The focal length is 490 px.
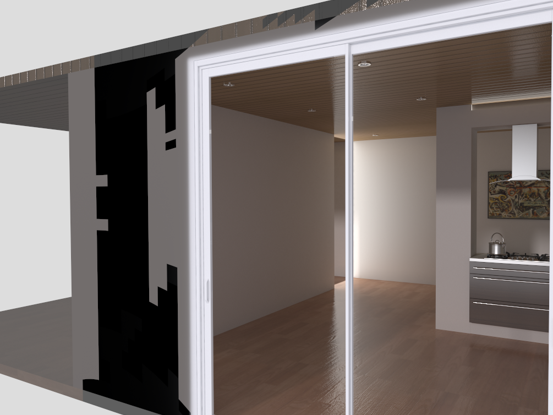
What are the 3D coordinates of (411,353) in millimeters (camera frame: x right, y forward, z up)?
(1404, 5088, -1516)

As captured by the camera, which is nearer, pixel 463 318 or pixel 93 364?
pixel 93 364

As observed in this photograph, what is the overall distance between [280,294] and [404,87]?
138 inches

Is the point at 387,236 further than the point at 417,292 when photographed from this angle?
Yes

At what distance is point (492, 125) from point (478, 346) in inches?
97.6

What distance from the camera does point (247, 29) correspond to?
3.18 m

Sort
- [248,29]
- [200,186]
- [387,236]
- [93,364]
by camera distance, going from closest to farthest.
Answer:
[248,29] < [200,186] < [93,364] < [387,236]

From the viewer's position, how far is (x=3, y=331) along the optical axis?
19.5 feet

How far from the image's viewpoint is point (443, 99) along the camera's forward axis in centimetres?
543

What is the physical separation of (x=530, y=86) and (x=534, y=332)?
268 cm

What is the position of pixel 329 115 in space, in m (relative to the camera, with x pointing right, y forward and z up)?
(0.70, 6.45, 1.22)

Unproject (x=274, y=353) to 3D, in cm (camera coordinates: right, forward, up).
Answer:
(-2, 511, -152)

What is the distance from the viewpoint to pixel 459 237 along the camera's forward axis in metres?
5.82

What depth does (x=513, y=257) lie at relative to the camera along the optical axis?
5510mm

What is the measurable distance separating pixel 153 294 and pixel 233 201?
248cm

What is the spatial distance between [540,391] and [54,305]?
6440 millimetres

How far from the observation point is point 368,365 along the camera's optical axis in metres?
4.72

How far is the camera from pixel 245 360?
4.89 m

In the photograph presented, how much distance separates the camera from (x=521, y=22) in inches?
94.7

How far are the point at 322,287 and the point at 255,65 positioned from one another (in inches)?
219

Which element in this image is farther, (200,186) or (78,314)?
(78,314)

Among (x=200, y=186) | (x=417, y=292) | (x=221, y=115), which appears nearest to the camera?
(x=200, y=186)

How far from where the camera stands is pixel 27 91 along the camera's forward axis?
485cm
